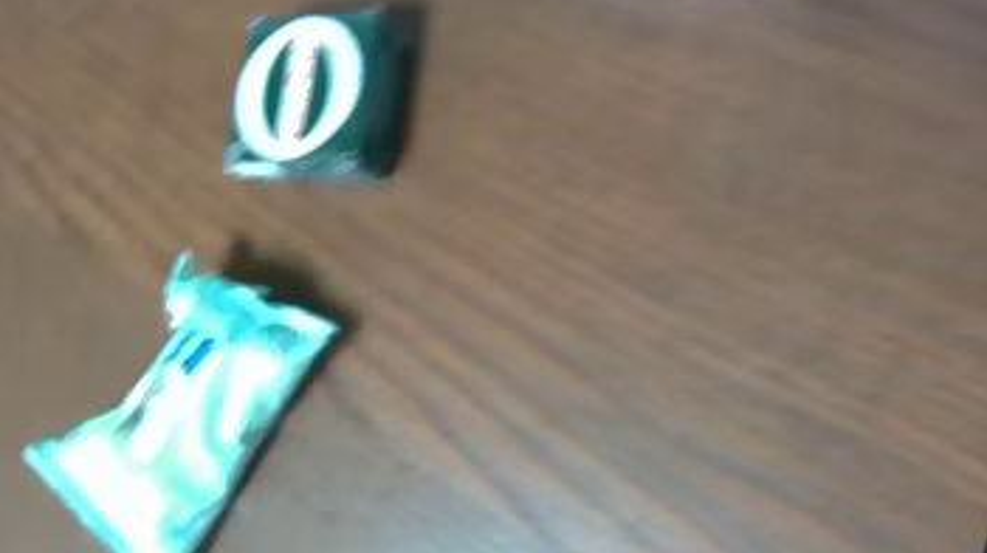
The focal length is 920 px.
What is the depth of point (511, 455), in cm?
31.6
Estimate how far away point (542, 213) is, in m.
0.324
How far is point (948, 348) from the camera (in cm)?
26.4
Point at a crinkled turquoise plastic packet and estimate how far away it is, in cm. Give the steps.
Position in the image: (145, 466)
Edges: (97, 532), (245, 285)
Size in pixels = √((245 - 97)² + (532 - 285)²) = 288 px
Actual size ≈ 11.4 cm
Distance from the camera = focal length · actual size / size in pixels = 920 · 11.4 / 288 = 36.4 cm
